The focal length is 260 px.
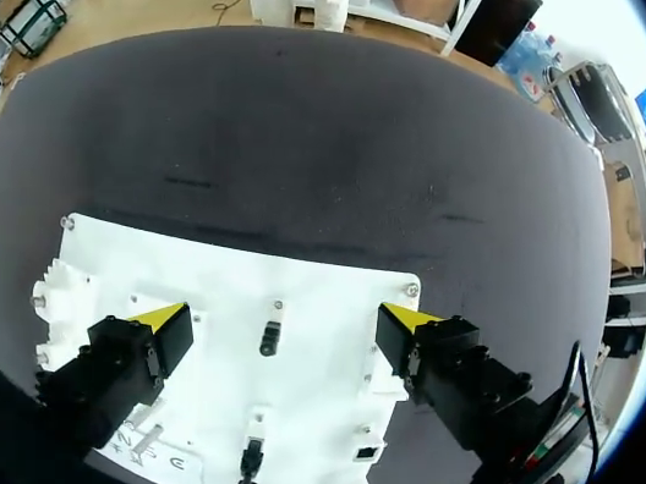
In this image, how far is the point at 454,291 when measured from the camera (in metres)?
0.181

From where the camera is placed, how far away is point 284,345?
0.512ft

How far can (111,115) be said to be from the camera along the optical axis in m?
0.163

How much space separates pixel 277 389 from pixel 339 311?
0.069m

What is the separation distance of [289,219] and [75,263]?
0.619 feet

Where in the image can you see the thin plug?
[269, 339]

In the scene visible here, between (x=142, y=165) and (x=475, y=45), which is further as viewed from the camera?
(x=475, y=45)

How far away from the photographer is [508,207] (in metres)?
0.196

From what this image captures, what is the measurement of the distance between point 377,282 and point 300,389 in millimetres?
88

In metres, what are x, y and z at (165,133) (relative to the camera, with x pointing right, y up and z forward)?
(-0.127, 0.087, 0.168)

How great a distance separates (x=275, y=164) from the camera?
0.176 m

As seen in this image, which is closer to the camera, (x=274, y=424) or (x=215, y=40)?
(x=274, y=424)

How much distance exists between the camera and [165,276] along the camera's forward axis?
15.1 cm

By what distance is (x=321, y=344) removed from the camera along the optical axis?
0.159 meters

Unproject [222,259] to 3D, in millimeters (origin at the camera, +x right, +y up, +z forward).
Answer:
(-64, -12, 157)

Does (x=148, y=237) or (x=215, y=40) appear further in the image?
(x=215, y=40)

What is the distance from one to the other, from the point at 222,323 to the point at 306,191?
4.17 inches

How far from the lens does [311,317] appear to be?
160mm
